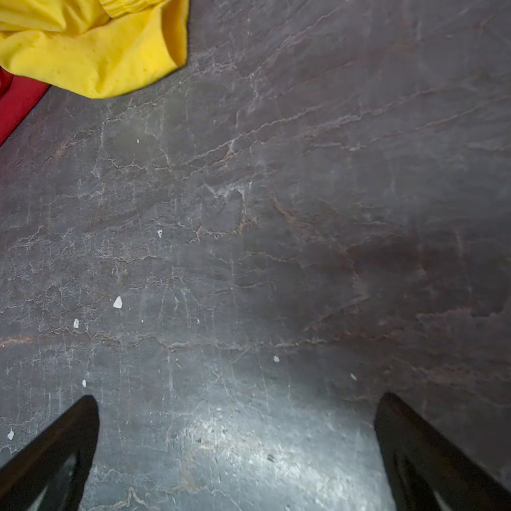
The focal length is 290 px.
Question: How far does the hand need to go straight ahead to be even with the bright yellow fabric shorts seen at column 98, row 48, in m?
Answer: Something like 0.221 m.

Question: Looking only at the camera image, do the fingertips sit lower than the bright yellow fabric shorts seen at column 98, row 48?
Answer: Yes.

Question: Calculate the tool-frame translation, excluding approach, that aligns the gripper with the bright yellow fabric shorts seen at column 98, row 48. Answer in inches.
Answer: Go 4.3 in left and 4.7 in up.

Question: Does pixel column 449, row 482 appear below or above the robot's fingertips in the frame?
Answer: In the frame, pixel column 449, row 482 is below the robot's fingertips.

